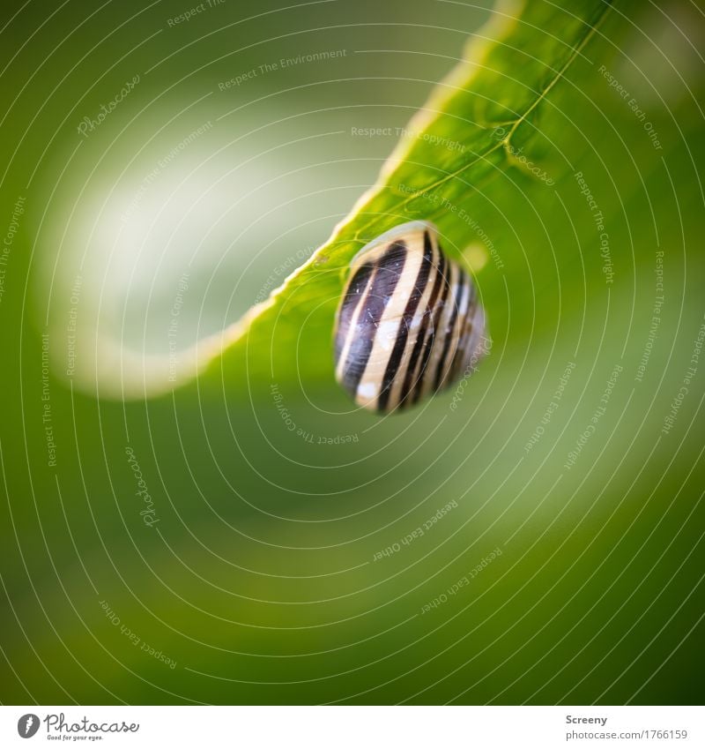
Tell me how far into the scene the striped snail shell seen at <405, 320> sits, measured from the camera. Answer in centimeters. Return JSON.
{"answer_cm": 9.6}
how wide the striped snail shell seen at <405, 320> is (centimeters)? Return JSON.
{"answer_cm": 1.4}
